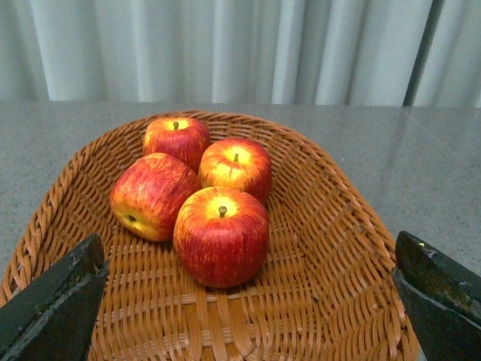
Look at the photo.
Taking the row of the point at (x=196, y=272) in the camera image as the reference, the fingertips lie above it.
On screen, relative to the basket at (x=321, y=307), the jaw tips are higher.
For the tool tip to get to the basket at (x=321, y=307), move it 7 centimetres right, 14 centimetres down and 8 centimetres forward.
